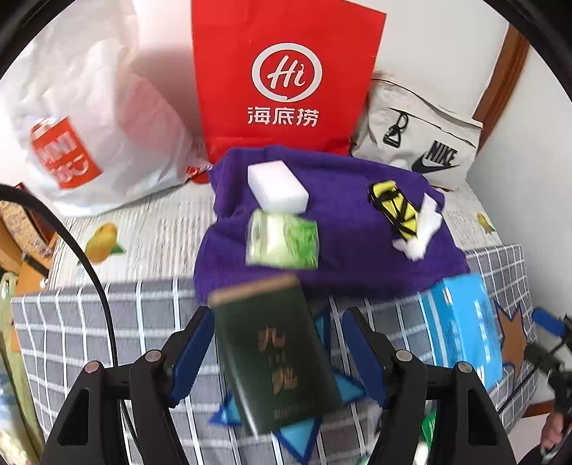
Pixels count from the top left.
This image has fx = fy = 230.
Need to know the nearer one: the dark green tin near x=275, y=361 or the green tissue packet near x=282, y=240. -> the dark green tin
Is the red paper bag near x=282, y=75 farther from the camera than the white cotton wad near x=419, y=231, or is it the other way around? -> the white cotton wad
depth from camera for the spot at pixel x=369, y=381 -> around 7.0 centimeters
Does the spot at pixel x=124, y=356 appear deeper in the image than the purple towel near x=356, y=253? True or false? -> false
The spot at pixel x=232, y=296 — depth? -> around 16.8 centimeters
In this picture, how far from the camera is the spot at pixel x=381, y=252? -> around 27.9 centimeters
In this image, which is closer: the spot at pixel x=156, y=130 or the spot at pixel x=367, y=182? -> the spot at pixel x=156, y=130
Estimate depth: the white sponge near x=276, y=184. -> around 27.0 centimeters
